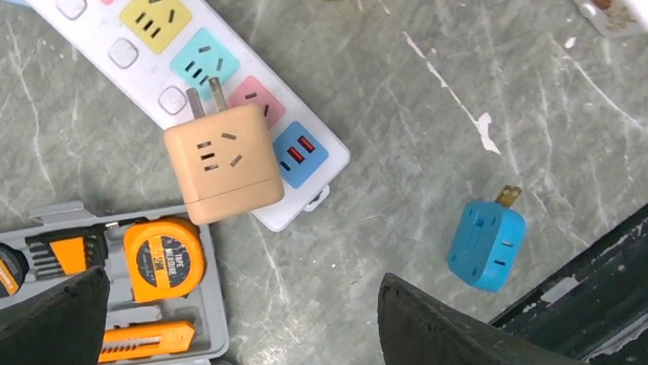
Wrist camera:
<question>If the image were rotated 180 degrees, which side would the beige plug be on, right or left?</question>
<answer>Right.</answer>
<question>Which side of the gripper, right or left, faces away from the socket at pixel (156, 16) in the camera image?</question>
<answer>Right.</answer>
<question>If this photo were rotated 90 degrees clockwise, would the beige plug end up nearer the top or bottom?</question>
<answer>Top.</answer>
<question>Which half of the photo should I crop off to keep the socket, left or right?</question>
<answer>Right.</answer>
